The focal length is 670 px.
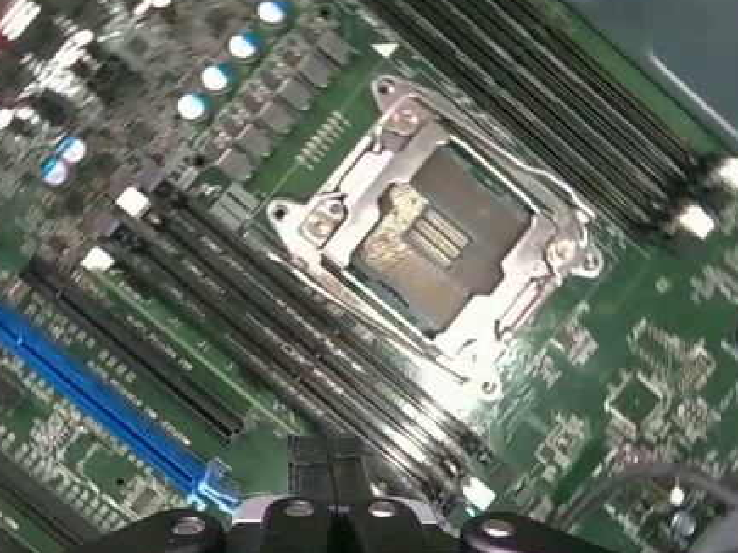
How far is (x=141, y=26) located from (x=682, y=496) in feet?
0.801

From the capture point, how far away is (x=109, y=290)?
0.723 ft

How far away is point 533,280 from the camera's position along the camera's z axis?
238 mm

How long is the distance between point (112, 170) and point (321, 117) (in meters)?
0.073

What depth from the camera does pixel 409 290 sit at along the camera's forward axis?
0.232 meters

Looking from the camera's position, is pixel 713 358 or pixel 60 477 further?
pixel 713 358

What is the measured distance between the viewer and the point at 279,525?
4.01 inches

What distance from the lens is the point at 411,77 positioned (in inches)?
9.10

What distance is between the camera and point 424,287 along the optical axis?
0.233 meters

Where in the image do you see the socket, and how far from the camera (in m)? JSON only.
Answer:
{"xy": [436, 238], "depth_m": 0.233}

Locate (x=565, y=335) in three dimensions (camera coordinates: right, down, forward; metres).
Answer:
(0.069, 0.020, 0.244)

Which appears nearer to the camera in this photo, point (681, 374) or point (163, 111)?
point (163, 111)

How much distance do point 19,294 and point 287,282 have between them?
0.091m

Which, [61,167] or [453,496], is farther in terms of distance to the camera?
[453,496]

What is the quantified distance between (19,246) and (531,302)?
177 millimetres

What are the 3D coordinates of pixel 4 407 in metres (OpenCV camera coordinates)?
(-0.122, 0.044, 0.214)

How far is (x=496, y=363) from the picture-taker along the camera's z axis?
0.240 metres

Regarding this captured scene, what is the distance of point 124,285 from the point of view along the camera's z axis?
0.724ft
